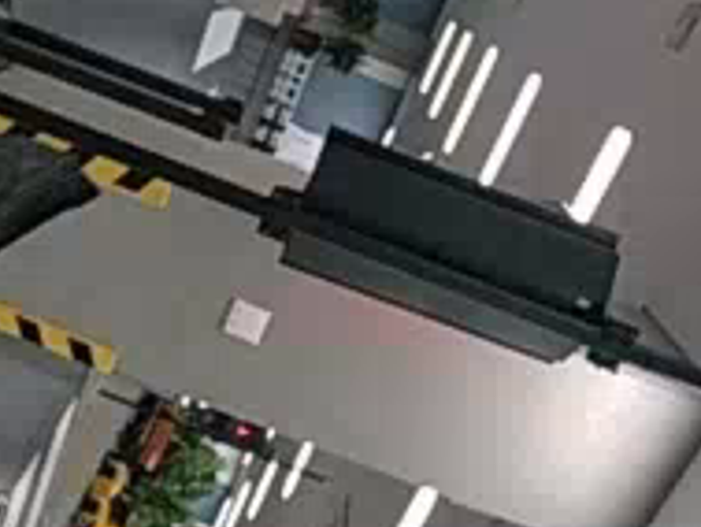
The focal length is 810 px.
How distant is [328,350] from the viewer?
2.495 metres

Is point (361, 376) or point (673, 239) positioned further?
point (673, 239)

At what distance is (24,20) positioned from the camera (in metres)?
2.699

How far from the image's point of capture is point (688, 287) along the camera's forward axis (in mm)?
3047

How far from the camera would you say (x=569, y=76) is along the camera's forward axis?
542.1cm

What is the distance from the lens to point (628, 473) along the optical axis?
2.630 meters

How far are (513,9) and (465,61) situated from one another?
1148 mm

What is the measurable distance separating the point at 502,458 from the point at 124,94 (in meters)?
1.633

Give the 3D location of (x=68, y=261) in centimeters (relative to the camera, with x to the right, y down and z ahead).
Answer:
(-86.3, -0.6, 240.8)

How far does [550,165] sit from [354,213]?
368.8 centimetres

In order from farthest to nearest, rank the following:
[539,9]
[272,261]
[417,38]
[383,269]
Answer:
[417,38]
[539,9]
[272,261]
[383,269]

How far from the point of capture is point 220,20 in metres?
6.190

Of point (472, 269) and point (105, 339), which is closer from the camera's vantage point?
point (472, 269)

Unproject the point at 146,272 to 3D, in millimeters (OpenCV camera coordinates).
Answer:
(-624, 28, 2419)

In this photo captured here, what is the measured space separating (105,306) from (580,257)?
144.5cm

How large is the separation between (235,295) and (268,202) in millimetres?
878

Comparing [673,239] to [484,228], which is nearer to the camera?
[484,228]

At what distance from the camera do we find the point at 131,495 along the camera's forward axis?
7688mm

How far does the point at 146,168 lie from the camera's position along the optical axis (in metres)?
1.604

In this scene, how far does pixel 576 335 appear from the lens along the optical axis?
66.66 inches

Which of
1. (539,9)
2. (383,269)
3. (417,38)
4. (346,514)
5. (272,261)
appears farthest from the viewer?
(417,38)

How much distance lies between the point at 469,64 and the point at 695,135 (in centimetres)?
566.6

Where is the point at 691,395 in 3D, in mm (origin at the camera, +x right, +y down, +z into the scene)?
(1053, 408, 2552)
